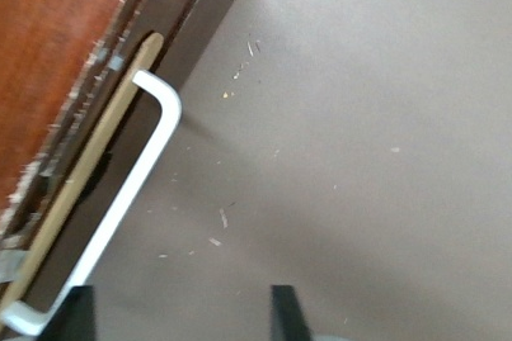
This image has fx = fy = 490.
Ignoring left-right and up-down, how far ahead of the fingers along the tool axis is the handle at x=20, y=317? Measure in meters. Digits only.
0.107
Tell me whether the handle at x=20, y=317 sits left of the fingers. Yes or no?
yes
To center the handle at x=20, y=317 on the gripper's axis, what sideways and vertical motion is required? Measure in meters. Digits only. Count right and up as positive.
(-0.098, -0.054)
